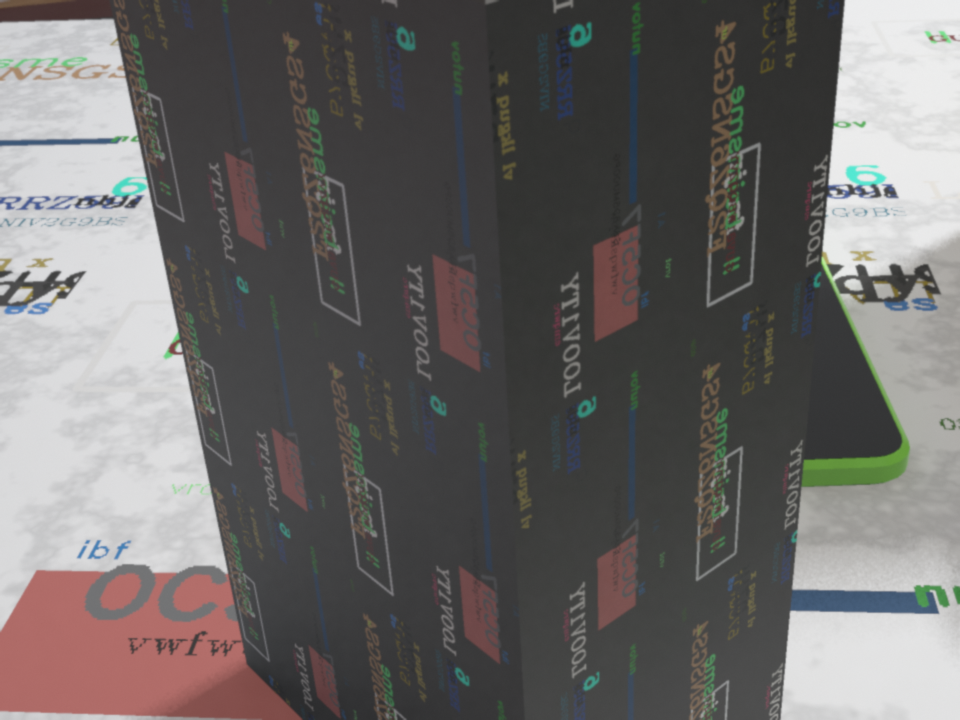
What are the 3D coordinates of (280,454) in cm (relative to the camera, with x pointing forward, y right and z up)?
(22.2, -3.4, -1.6)

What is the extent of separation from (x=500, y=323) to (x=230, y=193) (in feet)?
0.207

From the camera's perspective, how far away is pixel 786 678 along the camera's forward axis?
0.269 meters

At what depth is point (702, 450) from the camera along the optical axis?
0.194 metres

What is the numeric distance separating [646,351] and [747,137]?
32mm

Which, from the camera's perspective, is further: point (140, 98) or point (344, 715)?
point (344, 715)

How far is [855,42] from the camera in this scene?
616 millimetres

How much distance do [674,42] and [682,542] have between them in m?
0.080

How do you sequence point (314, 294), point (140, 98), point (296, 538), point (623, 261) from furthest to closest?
point (296, 538), point (140, 98), point (314, 294), point (623, 261)

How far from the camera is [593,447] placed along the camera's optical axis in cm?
17.6

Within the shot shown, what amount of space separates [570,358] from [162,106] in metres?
0.084

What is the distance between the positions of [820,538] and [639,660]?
0.382ft

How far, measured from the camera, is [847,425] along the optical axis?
0.331 m

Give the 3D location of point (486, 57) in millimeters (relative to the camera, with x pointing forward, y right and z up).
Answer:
(138, 1, 32)

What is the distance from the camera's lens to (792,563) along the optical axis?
22.7 centimetres

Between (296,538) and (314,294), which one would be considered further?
(296,538)

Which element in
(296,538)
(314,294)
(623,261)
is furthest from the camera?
(296,538)

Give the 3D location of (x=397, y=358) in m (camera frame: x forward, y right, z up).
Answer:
(0.177, -0.011, 0.000)

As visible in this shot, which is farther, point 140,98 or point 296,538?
point 296,538

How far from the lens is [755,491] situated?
209 millimetres

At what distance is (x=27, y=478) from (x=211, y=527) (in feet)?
0.196

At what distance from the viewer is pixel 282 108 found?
0.176 meters

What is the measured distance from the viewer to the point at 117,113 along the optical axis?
590 mm
